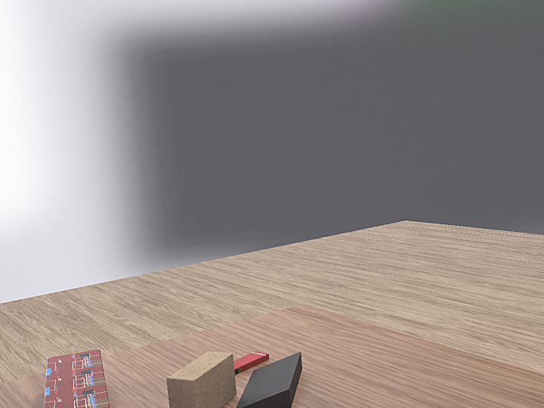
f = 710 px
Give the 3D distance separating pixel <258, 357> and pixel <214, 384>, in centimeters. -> 15.5
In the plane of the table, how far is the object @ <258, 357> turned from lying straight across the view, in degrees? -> 49
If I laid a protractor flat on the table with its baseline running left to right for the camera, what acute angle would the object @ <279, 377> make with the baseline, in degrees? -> 82
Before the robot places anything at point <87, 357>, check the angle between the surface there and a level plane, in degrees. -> 0
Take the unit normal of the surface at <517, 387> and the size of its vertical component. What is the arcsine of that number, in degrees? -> 90
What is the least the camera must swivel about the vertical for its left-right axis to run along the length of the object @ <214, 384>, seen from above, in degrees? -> 65
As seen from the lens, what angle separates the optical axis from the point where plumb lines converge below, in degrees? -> 83
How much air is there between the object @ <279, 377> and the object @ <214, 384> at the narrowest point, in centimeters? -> 0.6
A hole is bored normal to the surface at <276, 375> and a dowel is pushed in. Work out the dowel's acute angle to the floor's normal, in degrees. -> 20
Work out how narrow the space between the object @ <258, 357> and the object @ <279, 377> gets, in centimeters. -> 0.8
